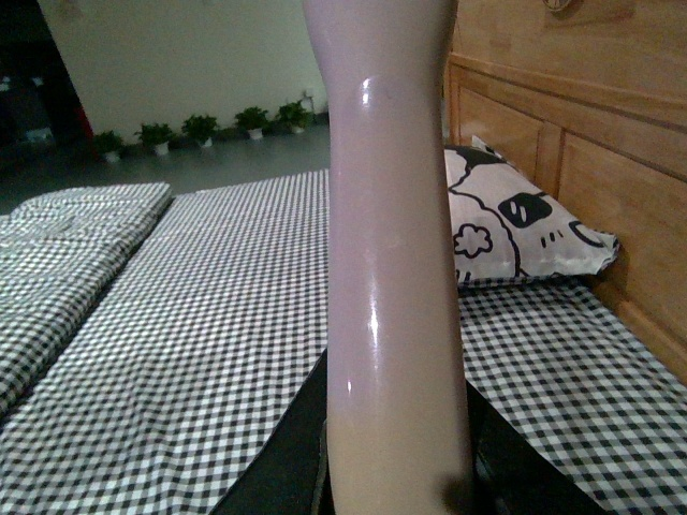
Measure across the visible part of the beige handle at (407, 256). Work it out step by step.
True size ≈ 2.4 cm
Endpoints: (329, 260), (452, 254)
Apparent size = √((452 - 329)² + (260 - 254)²) = 123 px
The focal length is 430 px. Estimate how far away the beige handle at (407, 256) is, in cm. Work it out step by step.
Depth = focal length × true size / apparent size = 430 × 2.4 / 123 = 8.4 cm
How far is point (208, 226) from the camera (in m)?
1.28
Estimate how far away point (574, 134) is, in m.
0.74
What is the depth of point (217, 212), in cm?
136.4
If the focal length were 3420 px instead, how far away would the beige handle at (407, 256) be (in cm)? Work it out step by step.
Depth = focal length × true size / apparent size = 3420 × 2.4 / 123 = 66.7 cm
